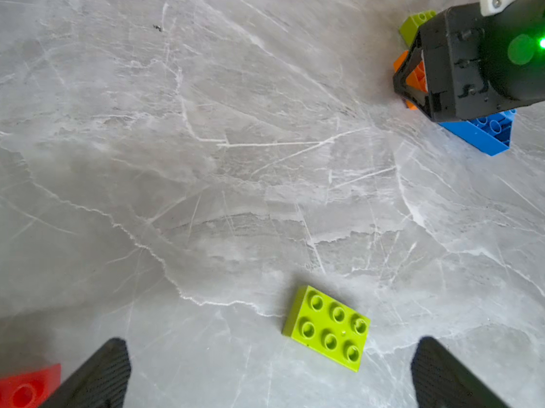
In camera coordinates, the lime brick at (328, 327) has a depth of 0.21 m.
